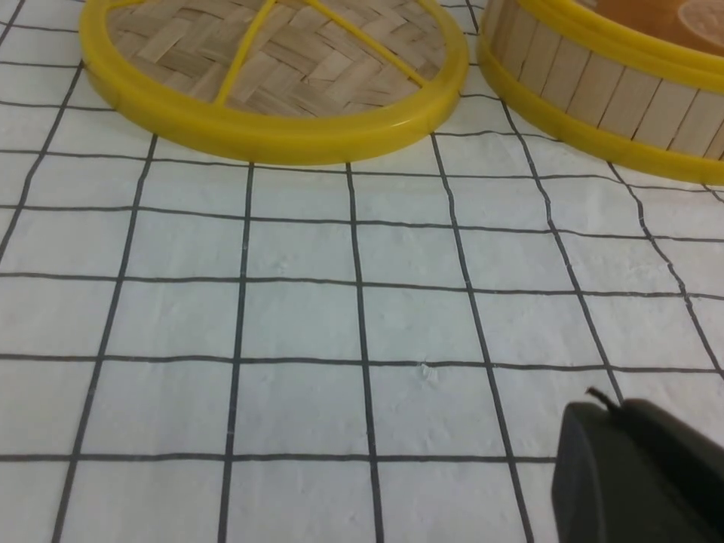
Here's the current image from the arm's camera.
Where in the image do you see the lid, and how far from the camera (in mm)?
(281, 61), 359 millimeters
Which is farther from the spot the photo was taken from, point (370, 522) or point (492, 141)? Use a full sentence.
Between point (370, 522) and point (492, 141), the greater distance from the camera belongs to point (492, 141).
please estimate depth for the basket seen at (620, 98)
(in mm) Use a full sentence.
In camera coordinates, the basket seen at (620, 98) has a depth of 364 millimeters.
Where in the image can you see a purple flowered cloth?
I don't see a purple flowered cloth.
